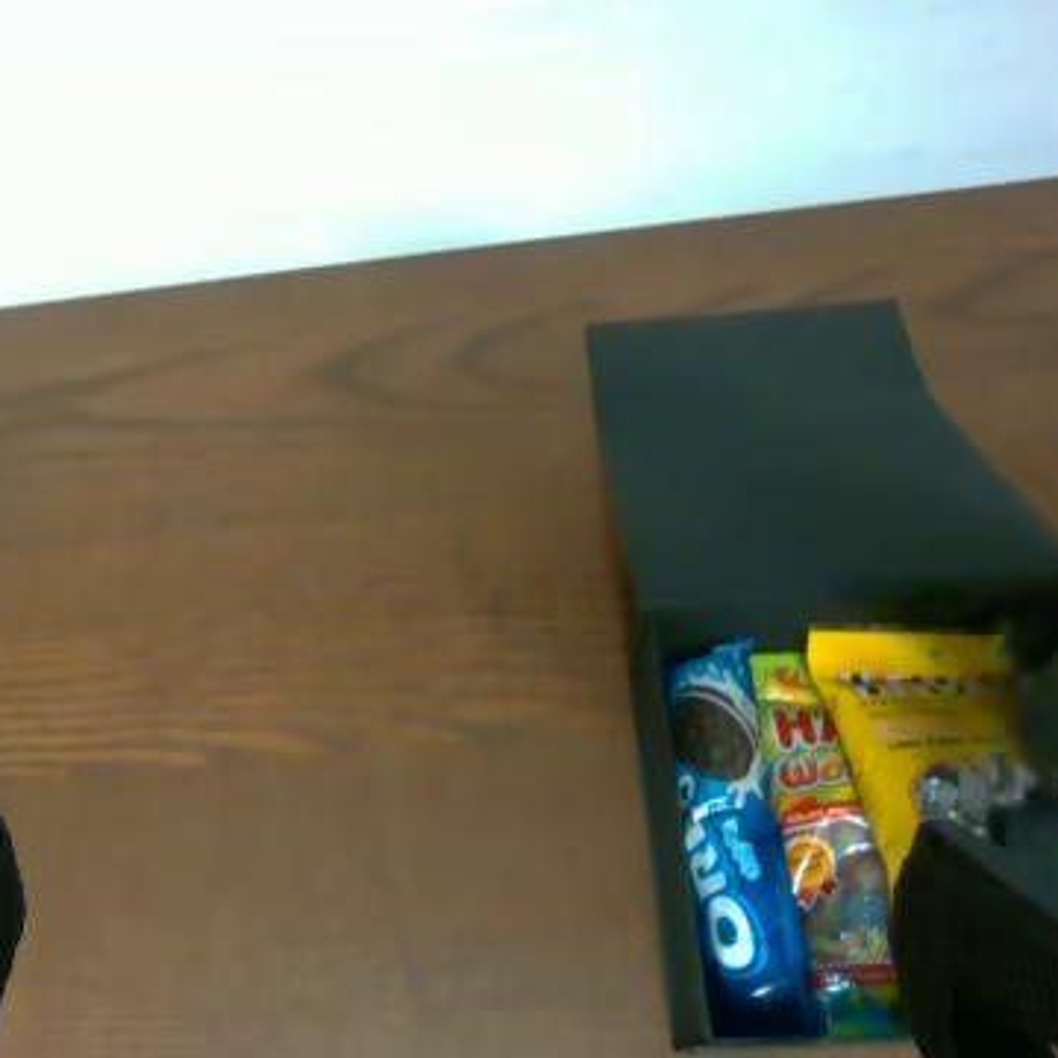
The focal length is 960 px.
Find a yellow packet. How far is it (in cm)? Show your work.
Location: (915, 686)
Edges: (850, 759), (1007, 699)
Span in pixels = sqrt((1007 - 850)^2 + (759 - 699)^2) = 168 px
True span: about 7.8 cm
Distance = focal length * true span / span in pixels = 960 * 7.8 / 168 = 44.6 cm
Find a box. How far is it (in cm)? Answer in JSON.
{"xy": [815, 504], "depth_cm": 49.0}
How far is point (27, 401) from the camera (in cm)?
64.8
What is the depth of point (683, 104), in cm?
62.0
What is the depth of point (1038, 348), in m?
0.59
